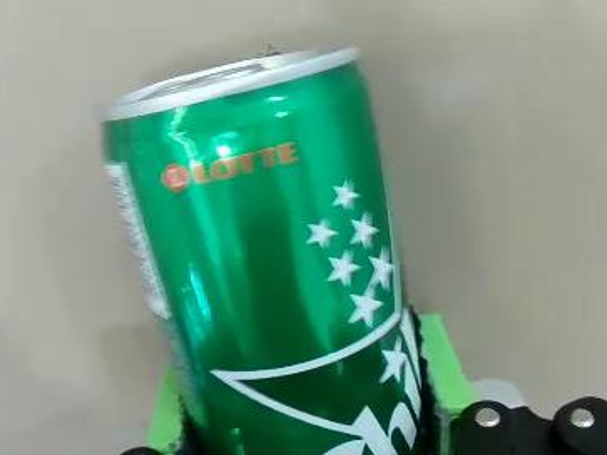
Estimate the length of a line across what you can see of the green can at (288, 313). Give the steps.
Actual span ≈ 4.4 cm
Opposite edges: (168, 338), (403, 291)
Span in pixels = √((403 − 168)² + (338 − 291)²) = 240 px
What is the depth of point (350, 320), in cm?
10.2
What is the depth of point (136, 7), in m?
0.137
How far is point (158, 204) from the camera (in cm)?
10.0
